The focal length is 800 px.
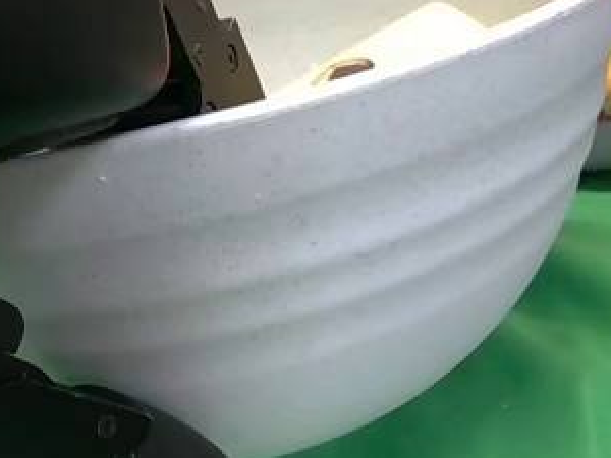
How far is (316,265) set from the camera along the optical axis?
0.127 m

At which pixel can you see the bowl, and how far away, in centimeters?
[337, 226], 12.3 centimeters

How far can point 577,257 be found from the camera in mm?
245

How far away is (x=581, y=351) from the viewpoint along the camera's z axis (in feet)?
0.678

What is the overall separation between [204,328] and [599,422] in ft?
0.332

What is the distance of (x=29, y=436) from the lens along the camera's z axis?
0.107 metres

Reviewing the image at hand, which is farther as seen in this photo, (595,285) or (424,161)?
(595,285)

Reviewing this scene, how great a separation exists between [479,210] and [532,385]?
0.250 feet

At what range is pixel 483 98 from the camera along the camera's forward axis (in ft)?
0.402

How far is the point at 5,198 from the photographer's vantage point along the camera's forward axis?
11.5cm

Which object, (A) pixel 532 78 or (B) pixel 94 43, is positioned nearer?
(B) pixel 94 43

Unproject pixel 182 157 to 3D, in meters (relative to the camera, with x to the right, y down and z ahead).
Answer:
(-0.017, -0.010, 0.111)

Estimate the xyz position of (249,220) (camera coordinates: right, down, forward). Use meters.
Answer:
(-0.009, -0.001, 0.119)

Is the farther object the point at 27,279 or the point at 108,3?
the point at 27,279

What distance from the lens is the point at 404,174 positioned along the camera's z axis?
0.121 meters

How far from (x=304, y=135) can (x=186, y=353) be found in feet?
0.153

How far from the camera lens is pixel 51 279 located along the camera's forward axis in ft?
0.416

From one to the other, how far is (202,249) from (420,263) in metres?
0.037
